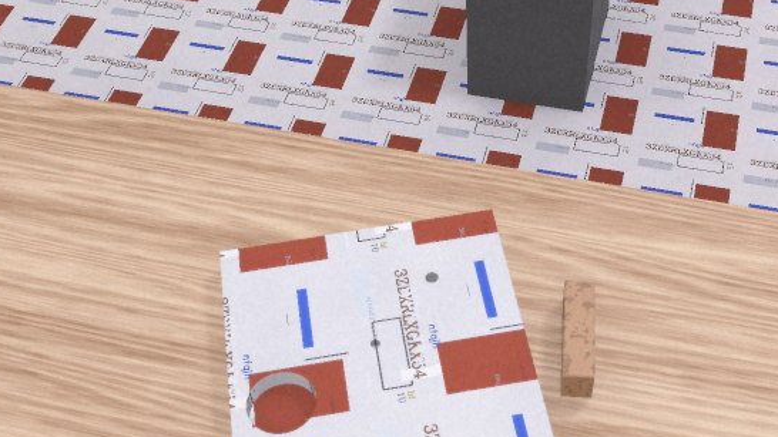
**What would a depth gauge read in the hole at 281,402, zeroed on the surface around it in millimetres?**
13

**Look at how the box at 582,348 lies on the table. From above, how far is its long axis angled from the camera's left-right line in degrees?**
83

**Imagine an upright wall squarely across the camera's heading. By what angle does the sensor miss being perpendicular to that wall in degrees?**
40

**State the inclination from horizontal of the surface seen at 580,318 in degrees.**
0

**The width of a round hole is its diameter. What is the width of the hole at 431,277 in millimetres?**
8

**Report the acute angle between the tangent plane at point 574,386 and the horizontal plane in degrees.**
90

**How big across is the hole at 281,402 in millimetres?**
41

